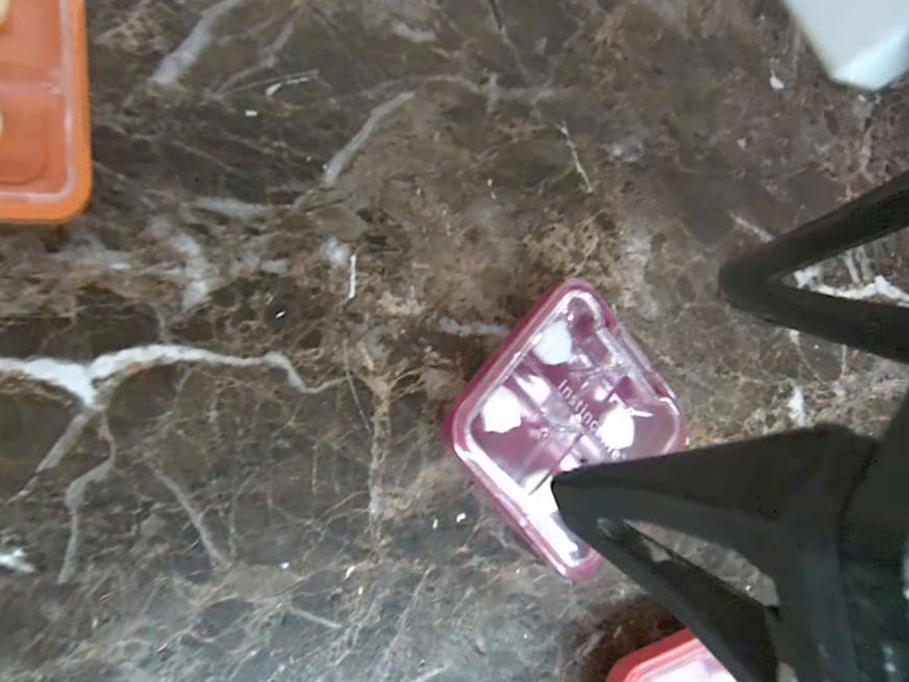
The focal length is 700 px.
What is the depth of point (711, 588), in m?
0.153
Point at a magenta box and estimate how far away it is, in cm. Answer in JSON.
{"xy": [568, 400], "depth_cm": 22.9}
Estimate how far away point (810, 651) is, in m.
0.115
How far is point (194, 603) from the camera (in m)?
0.195
